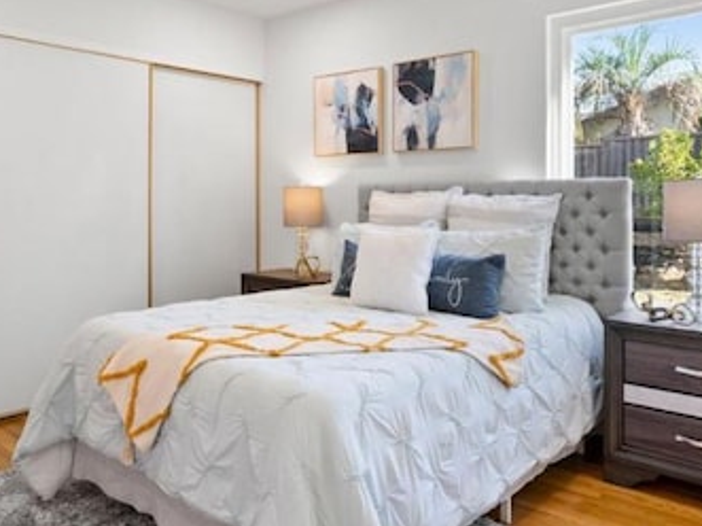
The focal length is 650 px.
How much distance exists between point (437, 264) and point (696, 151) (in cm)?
138

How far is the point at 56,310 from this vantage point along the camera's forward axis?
373 cm

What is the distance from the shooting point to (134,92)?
398cm

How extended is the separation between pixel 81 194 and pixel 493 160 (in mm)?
2415

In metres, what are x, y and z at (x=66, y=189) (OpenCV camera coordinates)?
(-1.67, -0.43, 3.70)

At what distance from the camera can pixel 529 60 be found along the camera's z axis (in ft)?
11.7

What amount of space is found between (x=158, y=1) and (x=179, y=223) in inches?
58.0

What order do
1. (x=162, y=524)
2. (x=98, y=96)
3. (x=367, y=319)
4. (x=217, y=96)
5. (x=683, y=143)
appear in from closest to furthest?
(x=162, y=524), (x=367, y=319), (x=683, y=143), (x=98, y=96), (x=217, y=96)

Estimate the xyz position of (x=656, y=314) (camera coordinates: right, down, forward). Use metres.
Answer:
(1.30, 0.21, 2.93)

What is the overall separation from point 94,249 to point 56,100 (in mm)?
904

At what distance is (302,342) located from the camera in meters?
2.27

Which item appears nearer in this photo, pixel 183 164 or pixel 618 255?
pixel 618 255

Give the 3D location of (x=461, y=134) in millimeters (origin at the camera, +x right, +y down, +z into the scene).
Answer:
(639, -761, 3828)

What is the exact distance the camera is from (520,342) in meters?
2.53

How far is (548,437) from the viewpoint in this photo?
2617mm

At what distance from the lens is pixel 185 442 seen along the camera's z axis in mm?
2013

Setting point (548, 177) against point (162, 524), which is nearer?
point (162, 524)

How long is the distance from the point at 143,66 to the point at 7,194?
46.7 inches

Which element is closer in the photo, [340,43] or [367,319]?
[367,319]

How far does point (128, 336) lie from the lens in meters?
2.34

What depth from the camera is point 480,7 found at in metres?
3.69

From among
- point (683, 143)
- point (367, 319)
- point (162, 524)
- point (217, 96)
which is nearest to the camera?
point (162, 524)

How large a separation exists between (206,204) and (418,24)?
1.87m
